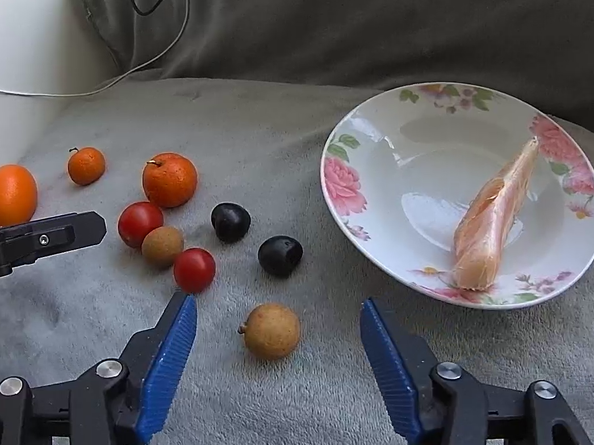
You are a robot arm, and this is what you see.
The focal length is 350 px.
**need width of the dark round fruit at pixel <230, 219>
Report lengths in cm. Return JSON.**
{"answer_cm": 2.3}

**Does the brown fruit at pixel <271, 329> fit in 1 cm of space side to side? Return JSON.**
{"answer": false}

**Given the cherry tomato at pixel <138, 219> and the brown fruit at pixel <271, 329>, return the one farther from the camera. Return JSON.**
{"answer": "cherry tomato"}

